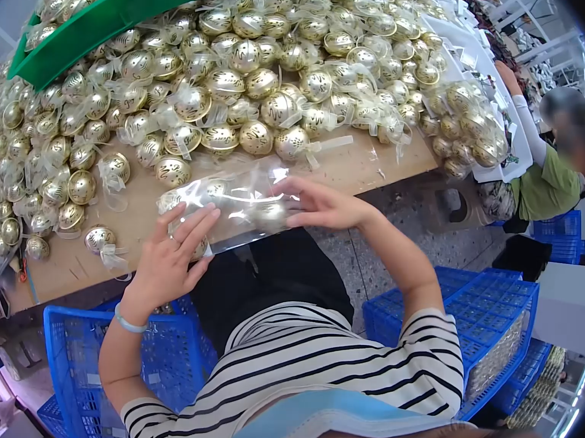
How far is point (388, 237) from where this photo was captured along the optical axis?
0.353m

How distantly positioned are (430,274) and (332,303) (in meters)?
0.227

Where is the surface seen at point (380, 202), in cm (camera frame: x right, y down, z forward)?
(50.8, -9.5, 128.4)

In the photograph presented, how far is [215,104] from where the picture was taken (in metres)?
0.310

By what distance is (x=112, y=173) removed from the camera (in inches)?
11.10

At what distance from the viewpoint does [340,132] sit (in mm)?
406

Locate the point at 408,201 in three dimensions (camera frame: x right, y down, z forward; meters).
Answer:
(0.717, -0.113, 1.316)

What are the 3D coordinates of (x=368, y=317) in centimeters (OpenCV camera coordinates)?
(43.0, 54.5, 117.1)

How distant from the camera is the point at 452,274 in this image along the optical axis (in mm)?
1101

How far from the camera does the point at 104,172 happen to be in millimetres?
276

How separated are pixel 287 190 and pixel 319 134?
0.377 ft

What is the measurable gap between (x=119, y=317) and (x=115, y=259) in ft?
0.322

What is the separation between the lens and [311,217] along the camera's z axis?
33.2 centimetres

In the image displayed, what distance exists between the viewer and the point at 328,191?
0.339 m

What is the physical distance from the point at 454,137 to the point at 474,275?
104.3 centimetres

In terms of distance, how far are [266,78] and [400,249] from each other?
13.43 inches

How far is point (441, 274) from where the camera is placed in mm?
1153

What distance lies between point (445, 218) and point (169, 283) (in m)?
1.502
